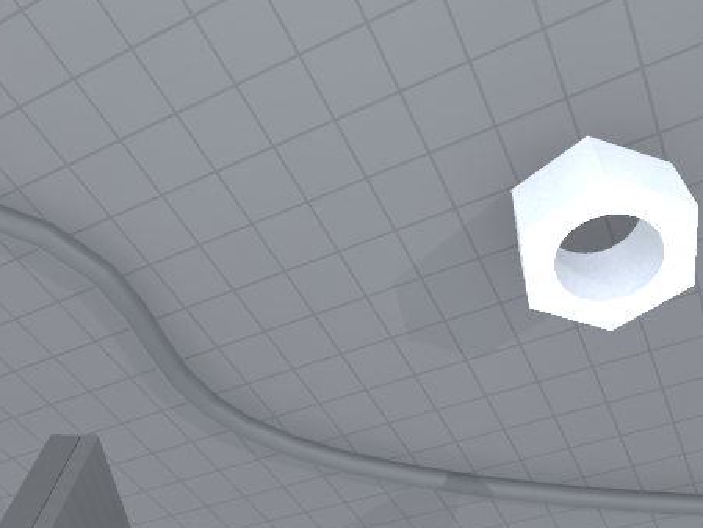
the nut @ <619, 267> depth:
11 cm
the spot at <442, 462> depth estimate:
15 cm
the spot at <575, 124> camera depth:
10 cm
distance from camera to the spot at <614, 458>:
15 cm
